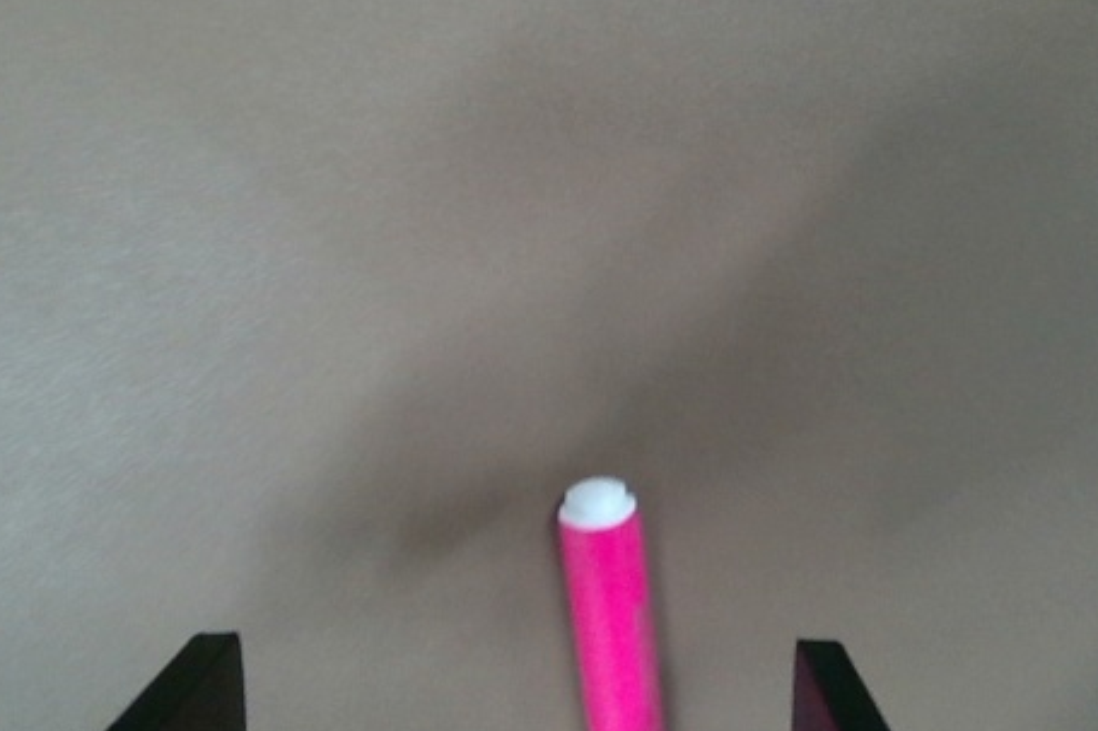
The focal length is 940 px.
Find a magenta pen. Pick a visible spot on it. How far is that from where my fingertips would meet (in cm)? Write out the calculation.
Where the fingertips would meet: pixel (528, 662), depth ≈ 16.4 cm
Magenta pen: pixel (618, 681), depth ≈ 19.4 cm
Forward = object depth - fingertip depth = 19.4 - 16.4 = 3.0 cm
Right of the fingertips ≈ 1.7 cm
Down from the fingertips ≈ 1.5 cm
Total distance = √(forward² + right² + down²) = √(3.0² + 1.7² + 1.5²) = 3.8 cm
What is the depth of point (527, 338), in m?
0.188
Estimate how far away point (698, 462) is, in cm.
19.5
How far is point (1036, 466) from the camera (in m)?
0.202
